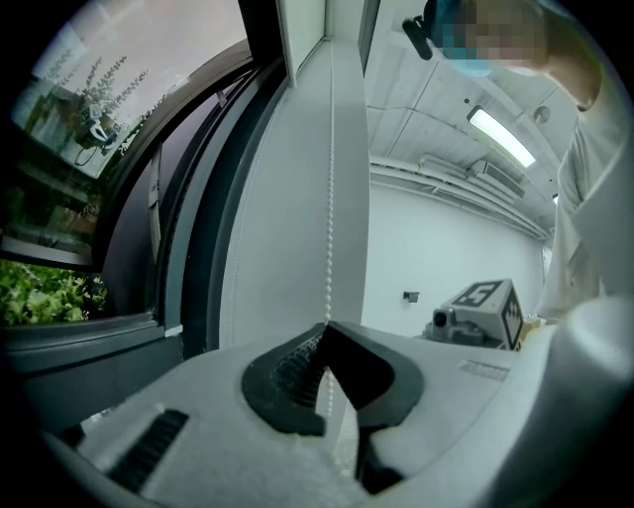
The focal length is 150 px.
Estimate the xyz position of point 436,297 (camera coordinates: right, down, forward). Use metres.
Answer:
(1.479, 0.552, 1.562)

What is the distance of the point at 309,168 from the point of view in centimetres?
25.0

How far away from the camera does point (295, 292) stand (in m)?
0.219

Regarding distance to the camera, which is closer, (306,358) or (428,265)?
(306,358)

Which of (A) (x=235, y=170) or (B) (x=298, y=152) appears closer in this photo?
(A) (x=235, y=170)

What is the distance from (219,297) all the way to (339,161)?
310 mm

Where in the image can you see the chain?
(330, 199)

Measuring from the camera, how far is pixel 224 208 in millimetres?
203

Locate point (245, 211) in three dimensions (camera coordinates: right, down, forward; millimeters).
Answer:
(-127, -72, 238)

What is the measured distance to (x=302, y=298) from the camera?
0.714ft

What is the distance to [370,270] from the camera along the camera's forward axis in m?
1.608

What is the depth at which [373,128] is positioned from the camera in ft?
4.097

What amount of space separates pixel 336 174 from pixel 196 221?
247 mm

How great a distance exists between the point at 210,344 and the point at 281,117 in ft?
1.563

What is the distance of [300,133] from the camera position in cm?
26.4

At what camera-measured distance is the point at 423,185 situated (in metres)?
1.583

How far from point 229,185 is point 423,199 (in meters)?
2.240

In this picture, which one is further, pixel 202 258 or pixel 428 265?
pixel 428 265
